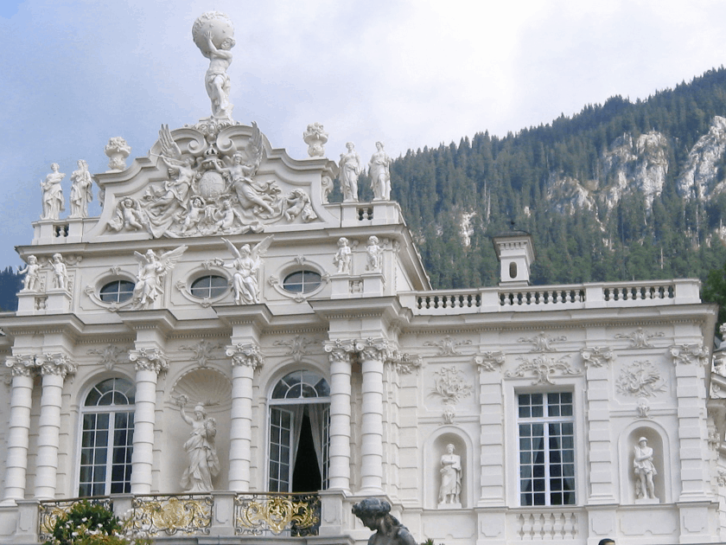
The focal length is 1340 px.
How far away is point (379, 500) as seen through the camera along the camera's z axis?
13843 mm

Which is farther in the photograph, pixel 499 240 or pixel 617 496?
pixel 499 240

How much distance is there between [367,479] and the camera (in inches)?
1096

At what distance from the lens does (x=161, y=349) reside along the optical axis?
2967 centimetres

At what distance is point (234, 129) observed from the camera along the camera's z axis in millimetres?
31571

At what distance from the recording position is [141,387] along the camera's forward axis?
1154 inches

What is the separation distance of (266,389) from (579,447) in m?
6.94

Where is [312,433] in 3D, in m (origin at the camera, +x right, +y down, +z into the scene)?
(-1.12, 3.58, 29.71)

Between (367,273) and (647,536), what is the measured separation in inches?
318

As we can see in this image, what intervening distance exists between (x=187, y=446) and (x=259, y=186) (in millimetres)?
6315

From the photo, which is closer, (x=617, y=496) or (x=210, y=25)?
(x=617, y=496)

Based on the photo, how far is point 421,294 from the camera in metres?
30.0

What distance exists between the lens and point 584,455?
28.2 m

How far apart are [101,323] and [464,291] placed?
8.20 metres

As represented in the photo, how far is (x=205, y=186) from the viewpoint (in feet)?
103

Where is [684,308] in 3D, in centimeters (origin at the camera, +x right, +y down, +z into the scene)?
(684, 76, 2834)

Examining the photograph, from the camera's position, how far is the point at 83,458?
3006 centimetres

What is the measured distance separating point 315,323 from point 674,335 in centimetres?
779

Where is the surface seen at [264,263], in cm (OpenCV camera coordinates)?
(-226, -21, 3068)

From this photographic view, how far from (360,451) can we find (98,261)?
25.9ft
